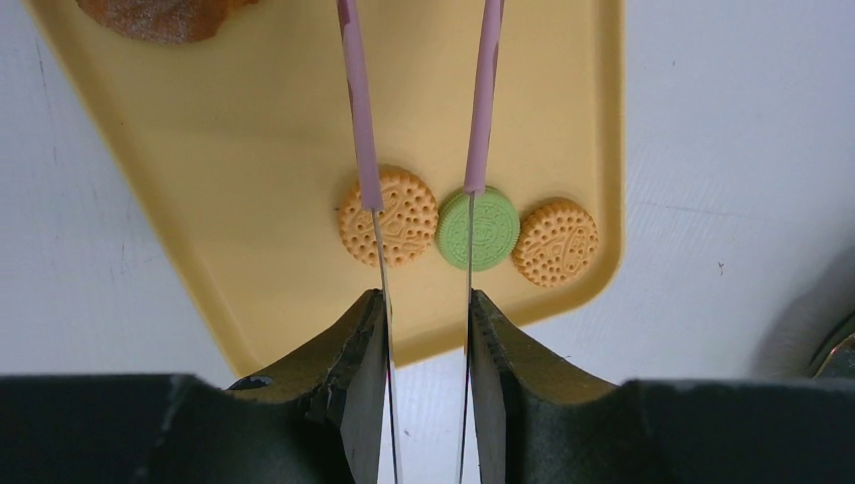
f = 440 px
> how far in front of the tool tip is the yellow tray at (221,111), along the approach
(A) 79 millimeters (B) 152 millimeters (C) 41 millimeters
(A)
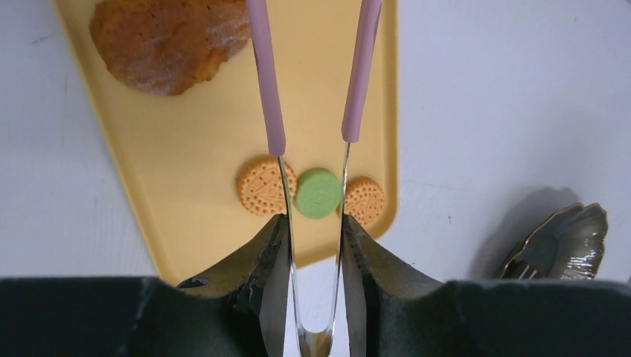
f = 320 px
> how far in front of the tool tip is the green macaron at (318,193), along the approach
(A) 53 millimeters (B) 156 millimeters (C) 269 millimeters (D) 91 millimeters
(D)
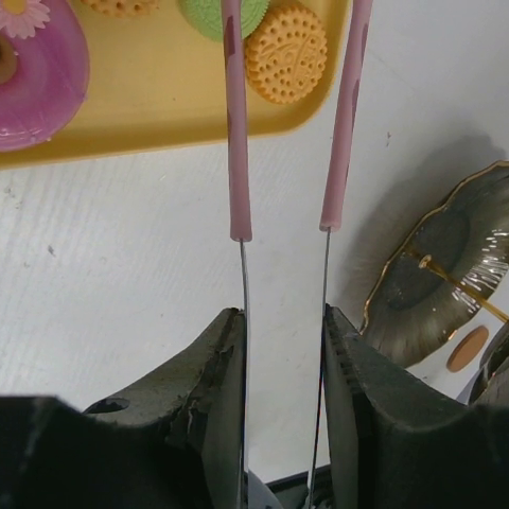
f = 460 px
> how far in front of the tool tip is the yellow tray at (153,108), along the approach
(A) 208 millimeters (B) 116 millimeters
(B)
